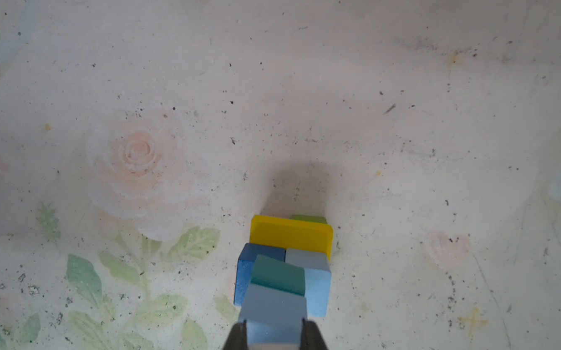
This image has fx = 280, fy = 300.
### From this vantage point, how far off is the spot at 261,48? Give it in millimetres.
About 235 millimetres from the camera.

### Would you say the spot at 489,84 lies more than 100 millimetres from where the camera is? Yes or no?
yes

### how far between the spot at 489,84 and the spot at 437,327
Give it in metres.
The distance is about 0.199 metres.

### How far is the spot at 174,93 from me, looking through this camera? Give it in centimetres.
About 24.3 centimetres from the camera.

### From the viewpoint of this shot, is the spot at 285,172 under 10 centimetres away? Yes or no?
no

